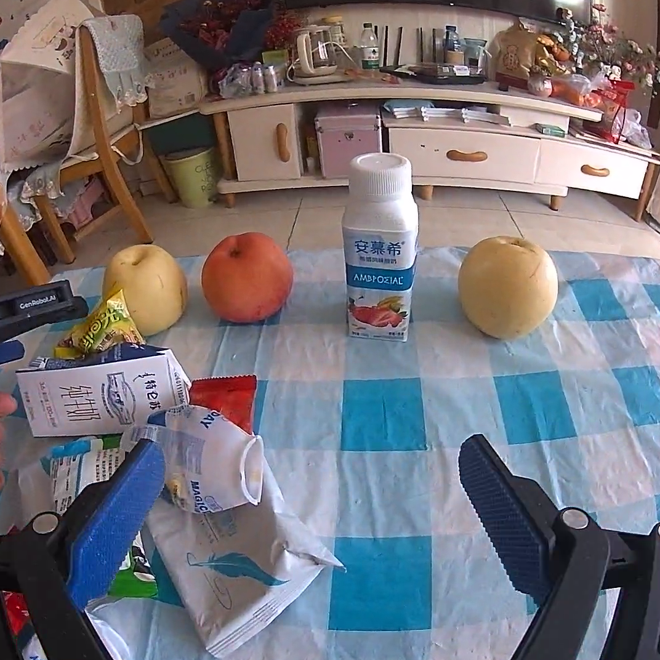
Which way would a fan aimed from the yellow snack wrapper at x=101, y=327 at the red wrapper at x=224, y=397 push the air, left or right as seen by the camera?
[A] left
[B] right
B
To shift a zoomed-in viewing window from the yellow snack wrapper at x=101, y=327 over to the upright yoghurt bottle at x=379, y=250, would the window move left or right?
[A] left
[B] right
B
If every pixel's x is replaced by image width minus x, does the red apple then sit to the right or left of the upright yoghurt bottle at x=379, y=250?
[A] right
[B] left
A
